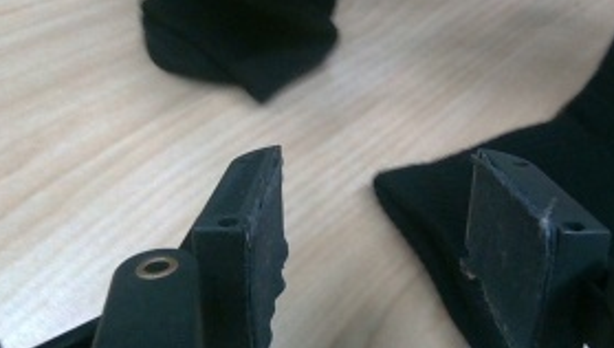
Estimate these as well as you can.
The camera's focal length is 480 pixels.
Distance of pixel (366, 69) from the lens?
20.9 cm
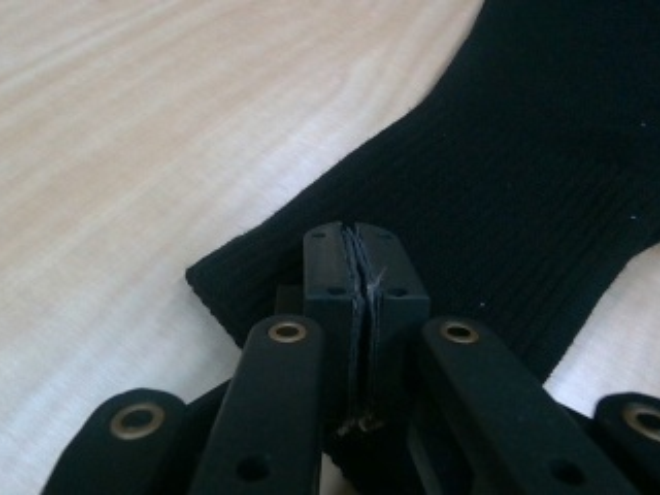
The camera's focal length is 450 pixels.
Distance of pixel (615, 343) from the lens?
12.1 cm
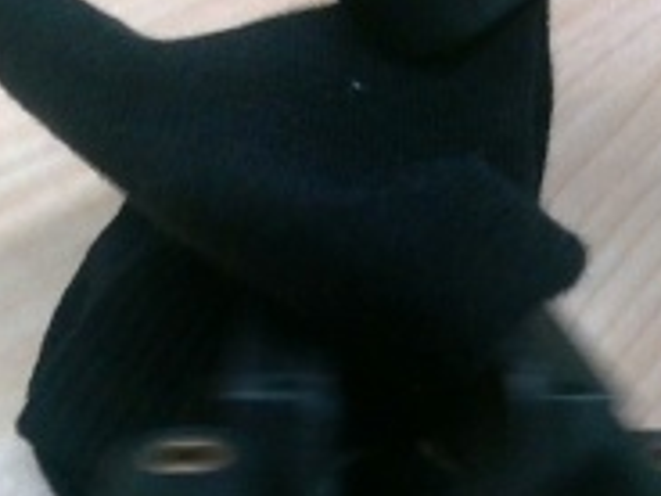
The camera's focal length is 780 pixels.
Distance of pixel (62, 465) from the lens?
12.1 cm
